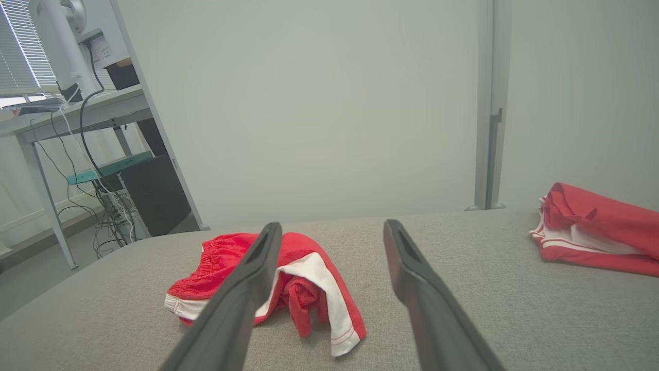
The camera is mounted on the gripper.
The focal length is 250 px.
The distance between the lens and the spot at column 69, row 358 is 11.2 inches.
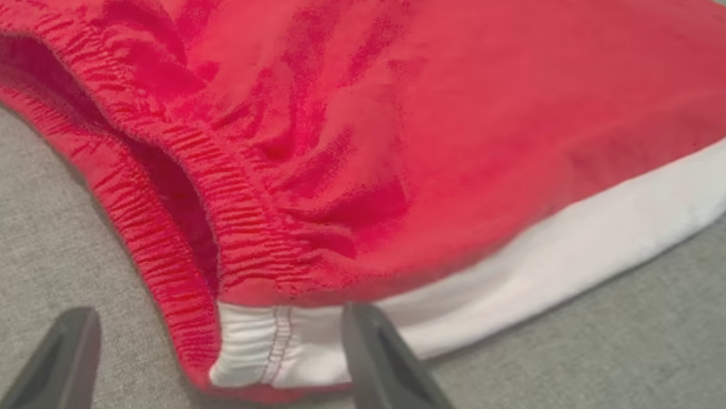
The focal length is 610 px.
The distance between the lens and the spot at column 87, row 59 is 7.3 inches.
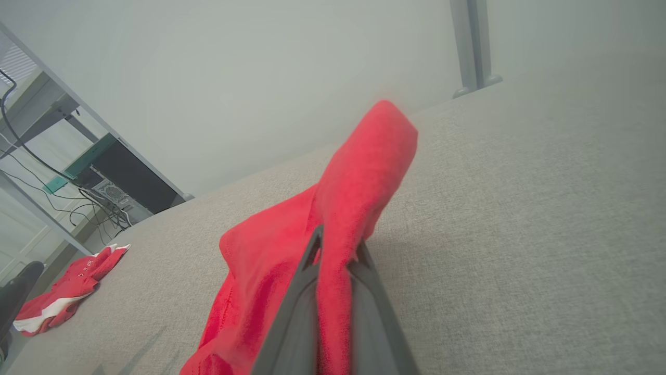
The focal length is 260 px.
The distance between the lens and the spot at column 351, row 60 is 22.6 inches.
